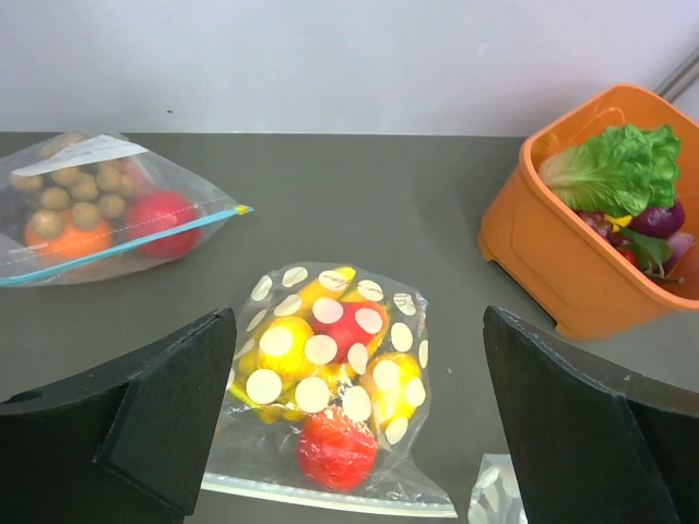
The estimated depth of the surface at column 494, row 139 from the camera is 78.5 centimetres.
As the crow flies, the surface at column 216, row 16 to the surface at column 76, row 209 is 26.8 centimetres.
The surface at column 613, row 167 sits 51.5 centimetres from the camera.
